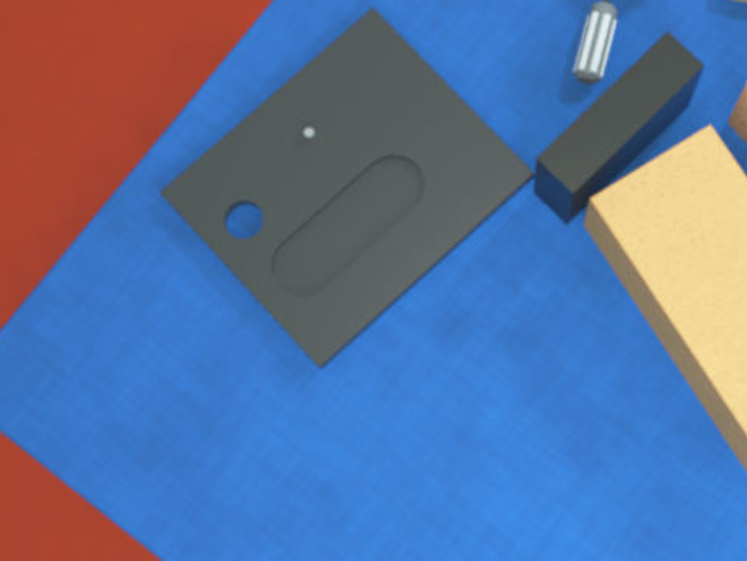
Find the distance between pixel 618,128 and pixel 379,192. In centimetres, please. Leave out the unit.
18
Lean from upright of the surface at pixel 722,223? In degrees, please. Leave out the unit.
90
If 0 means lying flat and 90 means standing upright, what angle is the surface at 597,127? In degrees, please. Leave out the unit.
0
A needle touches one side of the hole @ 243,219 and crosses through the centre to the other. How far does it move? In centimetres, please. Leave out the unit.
3
